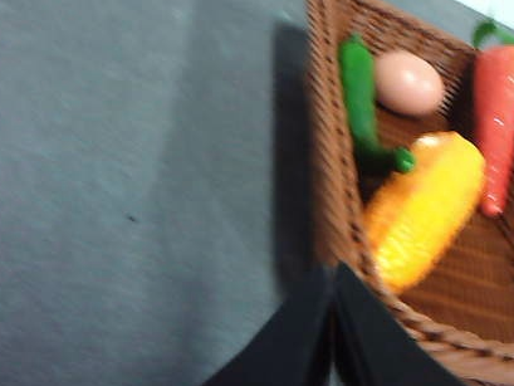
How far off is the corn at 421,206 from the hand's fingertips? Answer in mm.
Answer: My estimate: 153mm.
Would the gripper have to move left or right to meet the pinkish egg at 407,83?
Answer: For the pinkish egg at 407,83, it's right.
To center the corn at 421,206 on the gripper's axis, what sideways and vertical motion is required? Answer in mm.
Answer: Aligning the claw with the corn at 421,206 in gripper coordinates takes 41mm to the right and 53mm down.
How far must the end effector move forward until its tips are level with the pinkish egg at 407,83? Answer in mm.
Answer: Roughly 284mm ahead of the tips.
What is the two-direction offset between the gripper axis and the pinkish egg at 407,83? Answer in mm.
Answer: It's 52mm to the right and 31mm down in the gripper's frame.
